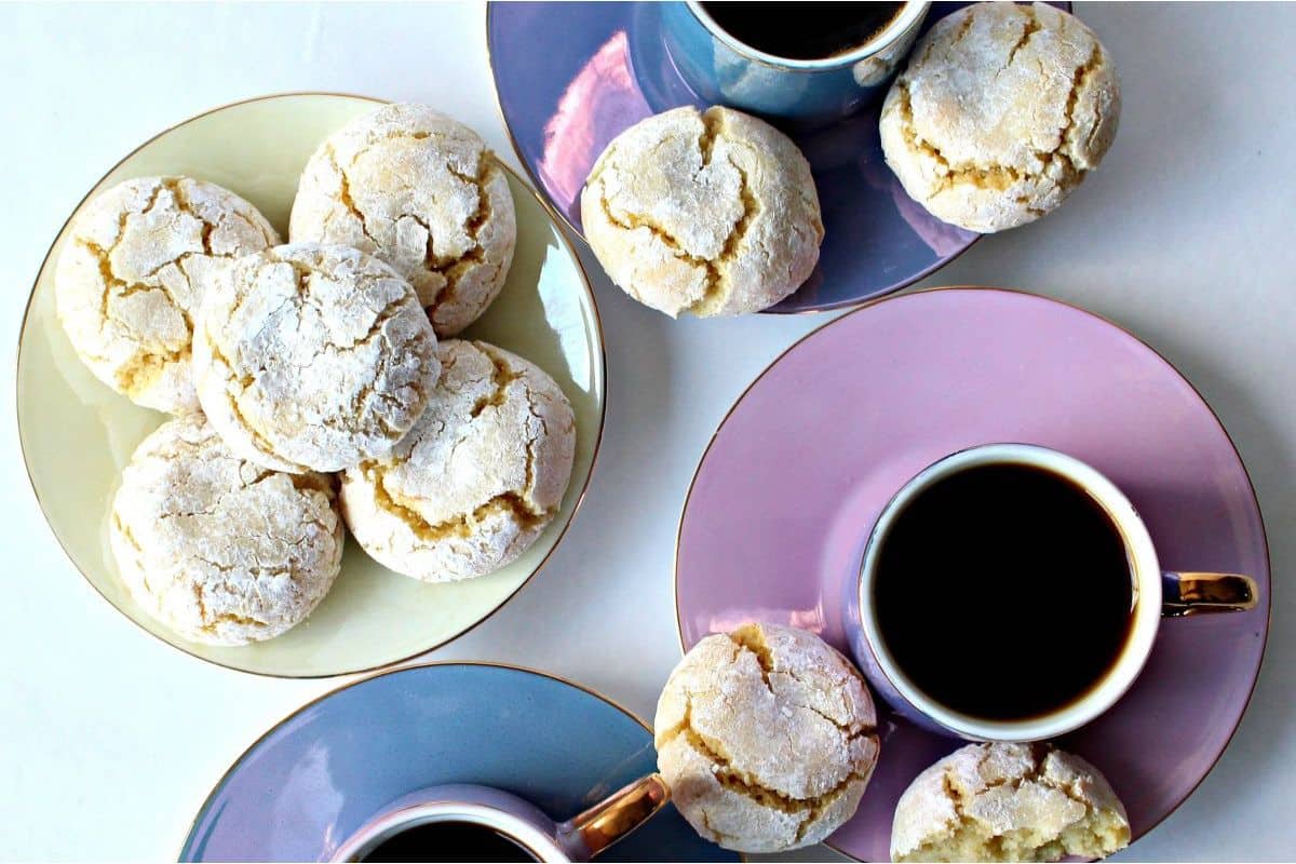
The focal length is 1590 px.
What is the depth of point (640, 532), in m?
0.363
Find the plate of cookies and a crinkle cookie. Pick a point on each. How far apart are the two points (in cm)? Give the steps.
Plate of cookies: at (312, 383), depth ≈ 31.3 cm
Crinkle cookie: at (312, 358), depth ≈ 31.3 cm
Gap across the image ≈ 0.5 cm
Depth gap = 31.3 - 31.3 = 0.0 cm
Total distance = √(gap across the image² + depth gap²) = √(0.5² + 0.0²) = 0.5 cm
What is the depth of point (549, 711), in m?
0.337
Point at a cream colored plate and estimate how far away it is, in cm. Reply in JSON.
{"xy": [116, 426], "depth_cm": 34.3}
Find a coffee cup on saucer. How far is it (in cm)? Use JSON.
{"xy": [1013, 595], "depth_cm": 32.3}
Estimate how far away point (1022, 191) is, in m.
0.327
